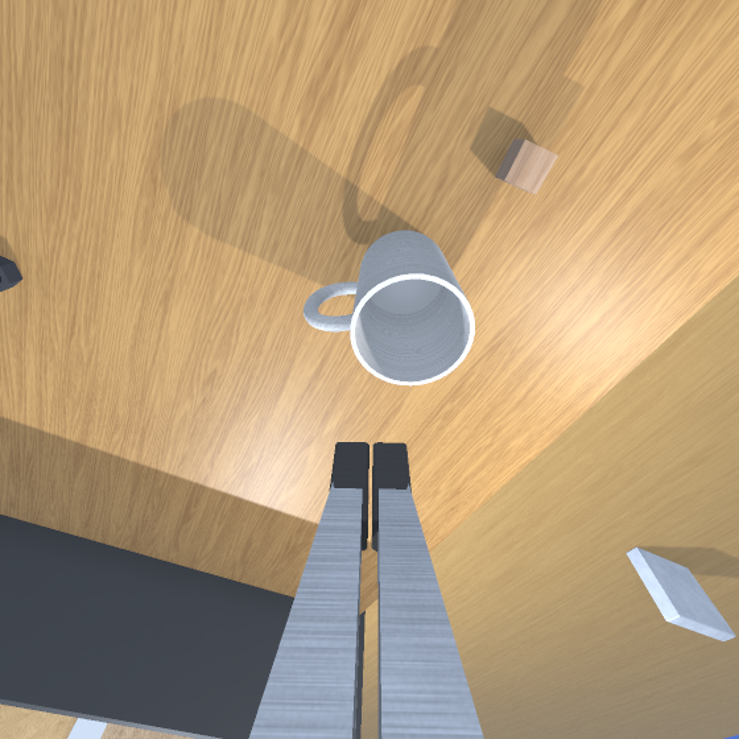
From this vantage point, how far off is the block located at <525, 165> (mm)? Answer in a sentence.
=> Measured from the camera, the block located at <525, 165> is 240 mm away.
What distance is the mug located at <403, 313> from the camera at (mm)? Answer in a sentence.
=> The distance from the camera to the mug located at <403, 313> is 321 mm.
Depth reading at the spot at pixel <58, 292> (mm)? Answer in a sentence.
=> The estimated depth of the spot at pixel <58, 292> from the camera is 325 mm.
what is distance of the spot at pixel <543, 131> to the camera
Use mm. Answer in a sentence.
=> The spot at pixel <543, 131> appears at a camera distance of 250 mm.
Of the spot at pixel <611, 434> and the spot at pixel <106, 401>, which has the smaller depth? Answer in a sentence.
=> Comparing how far the spot at pixel <611, 434> and the spot at pixel <106, 401> are from the camera, the nearer is the spot at pixel <106, 401>.
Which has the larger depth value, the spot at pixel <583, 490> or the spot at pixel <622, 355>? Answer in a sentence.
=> Of the pair the spot at pixel <583, 490> and the spot at pixel <622, 355>, the one farther out is the spot at pixel <583, 490>.
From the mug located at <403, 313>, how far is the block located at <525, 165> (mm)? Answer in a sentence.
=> The vector from the mug located at <403, 313> to the block located at <525, 165> has a length of 139 mm.
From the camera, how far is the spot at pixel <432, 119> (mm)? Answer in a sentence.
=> In this image, the depth of the spot at pixel <432, 119> is roughly 248 mm.
